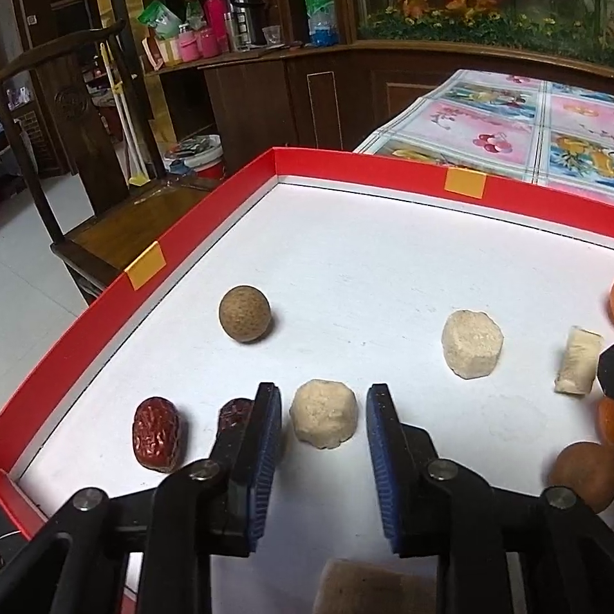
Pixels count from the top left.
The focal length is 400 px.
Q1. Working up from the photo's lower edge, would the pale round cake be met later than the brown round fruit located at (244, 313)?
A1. no

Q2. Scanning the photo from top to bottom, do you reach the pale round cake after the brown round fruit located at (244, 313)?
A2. yes

